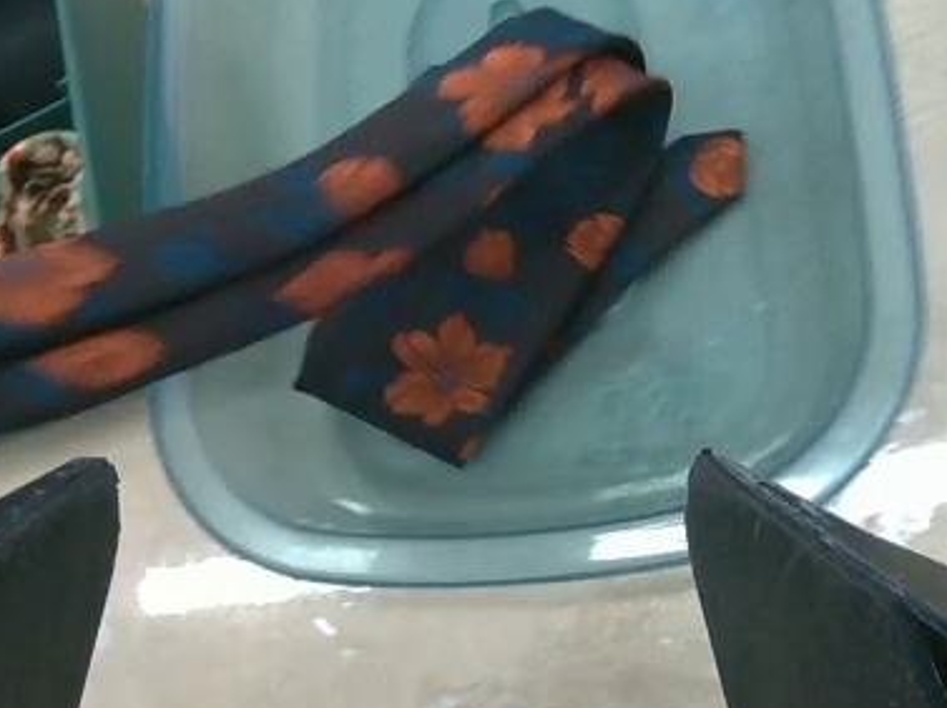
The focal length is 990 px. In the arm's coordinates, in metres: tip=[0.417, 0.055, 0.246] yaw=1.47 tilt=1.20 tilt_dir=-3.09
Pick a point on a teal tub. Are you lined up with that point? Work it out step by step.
Teal tub: pixel (815, 317)
Spot straight below the gripper: (595, 556)
Gap right in the picture ~ 0.067 m
Gap up in the picture ~ 0.086 m
Picture right, in the arm's axes = (cos(yaw), sin(yaw)) = (cos(1.47), sin(1.47)) = (0.101, 0.995)
Picture up, in the arm's axes = (-sin(yaw), cos(yaw)) = (-0.995, 0.101)
Move = gap right * picture right + gap up * picture up = 0.067 * (0.101, 0.995) + 0.086 * (-0.995, 0.101) = (-0.079, 0.075) m
New position = tip + move = (0.417, 0.055) + (-0.079, 0.075) = (0.338, 0.130) m
Length of the move = sqrt((-0.079)**2 + 0.075**2) = 0.109 m
Lined up (within 0.02 m)? 0.109 >= 0.02, so no
